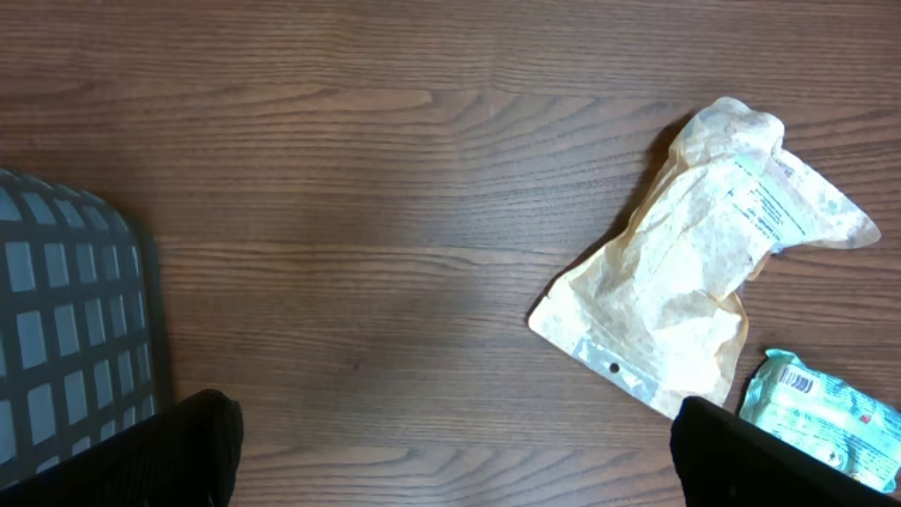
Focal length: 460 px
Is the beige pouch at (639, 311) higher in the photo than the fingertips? yep
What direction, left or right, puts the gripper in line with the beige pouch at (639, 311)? right
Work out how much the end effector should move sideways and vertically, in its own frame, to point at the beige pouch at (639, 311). right: 5.4 in, down: 4.4 in
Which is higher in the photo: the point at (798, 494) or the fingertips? the fingertips
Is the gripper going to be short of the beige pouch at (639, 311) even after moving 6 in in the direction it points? yep
